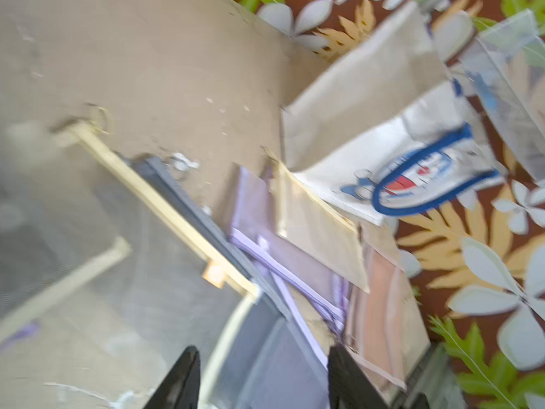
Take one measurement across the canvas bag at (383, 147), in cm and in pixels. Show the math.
Physical size ≈ 28.4 cm
Edge pixels: (338, 60), (418, 212)
Apparent size = sqrt((418 - 338)^2 + (212 - 60)^2) = 172 px
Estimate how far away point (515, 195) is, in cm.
57.1
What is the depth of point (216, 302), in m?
0.27
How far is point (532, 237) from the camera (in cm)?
55.4
